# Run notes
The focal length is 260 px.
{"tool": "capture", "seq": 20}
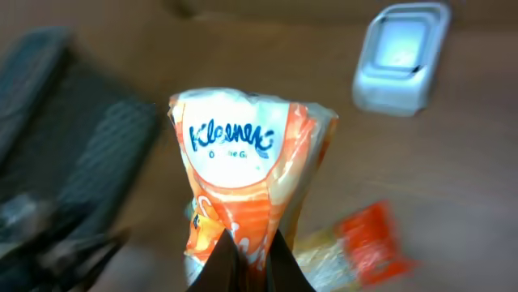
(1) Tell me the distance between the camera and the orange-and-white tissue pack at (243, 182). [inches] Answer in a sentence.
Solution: The orange-and-white tissue pack at (243, 182) is at a depth of 3.1 in.
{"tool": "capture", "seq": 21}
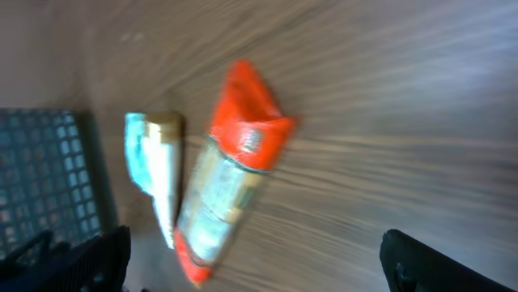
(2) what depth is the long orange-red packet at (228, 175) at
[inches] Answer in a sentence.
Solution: The estimated depth of the long orange-red packet at (228, 175) from the camera is 10.2 in.
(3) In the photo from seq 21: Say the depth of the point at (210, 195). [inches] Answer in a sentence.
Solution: From where the picture was taken, the point at (210, 195) is about 11.2 in away.
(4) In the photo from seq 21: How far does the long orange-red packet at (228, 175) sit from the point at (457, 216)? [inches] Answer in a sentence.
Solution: A straight line from the point at (457, 216) to the long orange-red packet at (228, 175) would be 7.1 in long.
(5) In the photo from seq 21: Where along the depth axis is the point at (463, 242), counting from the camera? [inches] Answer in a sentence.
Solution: Measured from the camera, the point at (463, 242) is 6.5 in away.
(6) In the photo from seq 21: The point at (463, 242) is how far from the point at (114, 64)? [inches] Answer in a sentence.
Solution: Taking depth into account, the point at (114, 64) and the point at (463, 242) are 21.7 in apart.
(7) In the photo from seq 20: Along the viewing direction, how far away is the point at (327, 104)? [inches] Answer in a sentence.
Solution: Seen from the camera, the point at (327, 104) lies at a depth of 18.1 in.
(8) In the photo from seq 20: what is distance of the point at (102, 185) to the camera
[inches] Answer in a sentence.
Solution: The estimated depth of the point at (102, 185) from the camera is 22.1 in.
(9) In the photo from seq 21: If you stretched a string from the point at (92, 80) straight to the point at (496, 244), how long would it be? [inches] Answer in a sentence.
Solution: The point at (92, 80) and the point at (496, 244) sit about 27.6 in from each other.
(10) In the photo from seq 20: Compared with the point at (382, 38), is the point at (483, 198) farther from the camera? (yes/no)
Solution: No.
